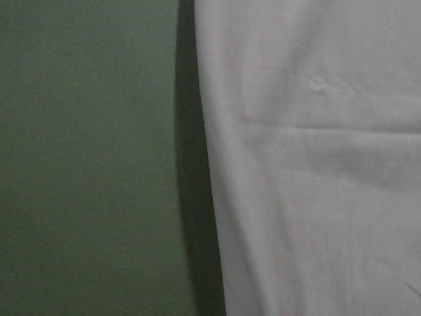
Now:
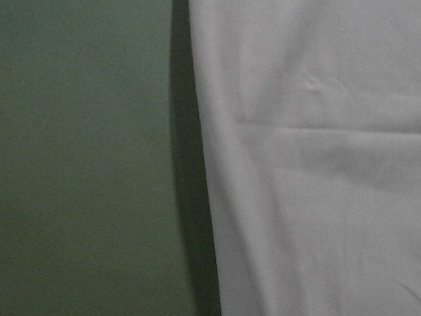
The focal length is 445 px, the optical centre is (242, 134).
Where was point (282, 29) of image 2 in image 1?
[288, 29]
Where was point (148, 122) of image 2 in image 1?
[155, 121]
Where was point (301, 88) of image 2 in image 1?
[307, 88]
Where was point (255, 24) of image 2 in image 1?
[261, 24]
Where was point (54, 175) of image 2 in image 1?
[60, 174]
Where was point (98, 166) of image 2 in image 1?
[104, 165]
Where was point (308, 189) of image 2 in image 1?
[313, 189]
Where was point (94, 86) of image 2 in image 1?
[101, 86]
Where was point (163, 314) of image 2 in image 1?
[168, 313]
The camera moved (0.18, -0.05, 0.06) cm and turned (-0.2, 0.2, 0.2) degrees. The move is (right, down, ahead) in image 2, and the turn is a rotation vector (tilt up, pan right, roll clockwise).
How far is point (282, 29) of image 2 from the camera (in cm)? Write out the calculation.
Match in image 1: (288, 29)
Lens distortion: small
Without the rotation = (288, 29) rotated by (0.2, -0.2, -0.2) degrees = (286, 27)
Shift in x = 286 - 282 = 4 px, too small to triangulate
Depth ≈ 18.8 cm
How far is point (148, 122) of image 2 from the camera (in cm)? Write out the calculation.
Match in image 1: (155, 121)
Lens distortion: small
Without the rotation = (155, 121) rotated by (0.2, -0.2, -0.2) degrees = (153, 120)
Shift in x = 153 - 148 = 5 px, too small to triangulate
Depth ≈ 17.2 cm
